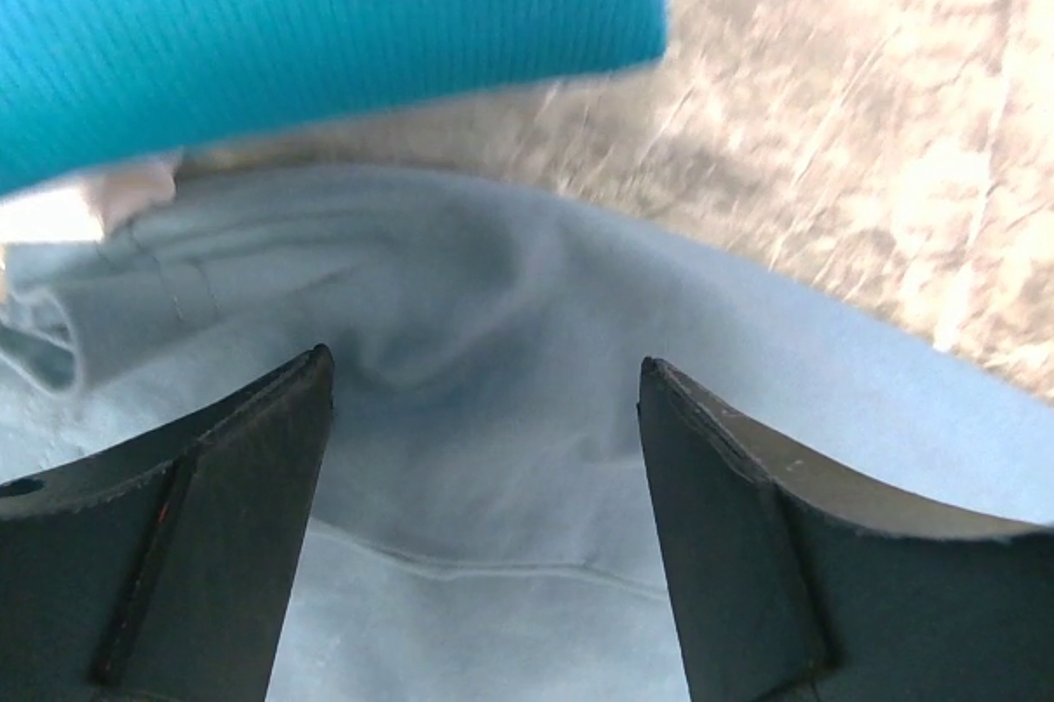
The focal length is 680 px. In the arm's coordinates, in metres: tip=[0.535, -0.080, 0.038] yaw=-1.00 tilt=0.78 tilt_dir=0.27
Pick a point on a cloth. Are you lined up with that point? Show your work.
Cloth: at (481, 561)
Spot straight below the gripper: (473, 357)
Error right in the image: about 0.003 m
Error up in the image: about -0.053 m
Image right, in the arm's axes = (cos(yaw), sin(yaw)) = (cos(-1.00), sin(-1.00)) = (0.540, -0.841)
Image up, in the arm's axes = (-sin(yaw), cos(yaw)) = (0.841, 0.540)
Move = error right * image right + error up * image up = 0.003 * (0.540, -0.841) + (-0.053) * (0.841, 0.540) = (-0.043, -0.031) m
Target = tip + move = (0.535, -0.080) + (-0.043, -0.031) = (0.492, -0.111) m
Length of the move = sqrt((-0.043)^2 + (-0.031)^2) = 0.053 m
Lined up (within 0.02 m)? 0.053 >= 0.02, so no
